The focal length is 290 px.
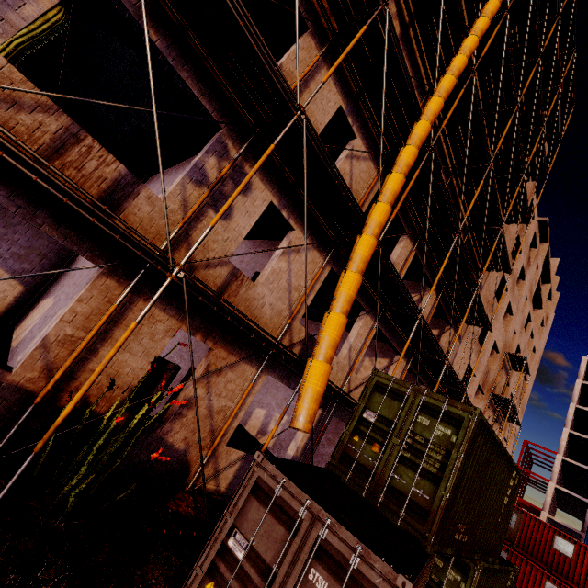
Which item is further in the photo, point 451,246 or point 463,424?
point 451,246

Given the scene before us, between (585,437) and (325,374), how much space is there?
190ft

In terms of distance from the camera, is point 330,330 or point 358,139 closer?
point 330,330

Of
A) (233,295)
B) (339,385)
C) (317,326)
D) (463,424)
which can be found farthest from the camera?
(317,326)

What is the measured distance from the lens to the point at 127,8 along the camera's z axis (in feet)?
17.2

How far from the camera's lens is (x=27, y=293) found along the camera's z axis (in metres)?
10.9

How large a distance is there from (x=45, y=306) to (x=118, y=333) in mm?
5594

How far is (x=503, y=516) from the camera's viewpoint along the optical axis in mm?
8125

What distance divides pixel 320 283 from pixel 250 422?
38.7 ft

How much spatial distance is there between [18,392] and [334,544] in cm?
560

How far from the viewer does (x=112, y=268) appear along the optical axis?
568cm

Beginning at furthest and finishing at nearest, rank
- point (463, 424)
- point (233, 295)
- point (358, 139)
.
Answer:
point (358, 139), point (233, 295), point (463, 424)

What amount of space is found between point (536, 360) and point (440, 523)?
45.0 m

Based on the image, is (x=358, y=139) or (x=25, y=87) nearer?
(x=25, y=87)

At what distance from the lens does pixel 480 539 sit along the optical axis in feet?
23.0

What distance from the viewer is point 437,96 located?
8.05 metres

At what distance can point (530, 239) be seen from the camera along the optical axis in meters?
26.9

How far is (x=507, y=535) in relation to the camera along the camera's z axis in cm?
2094

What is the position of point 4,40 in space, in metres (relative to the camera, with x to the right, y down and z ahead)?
(-4.27, -3.73, 4.34)

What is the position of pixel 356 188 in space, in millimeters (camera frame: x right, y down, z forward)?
(2146, -3587, 10023)

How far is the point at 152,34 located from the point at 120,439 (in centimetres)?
766

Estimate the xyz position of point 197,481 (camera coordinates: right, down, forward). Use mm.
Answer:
(-2505, 4903, 7672)

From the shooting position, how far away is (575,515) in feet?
176
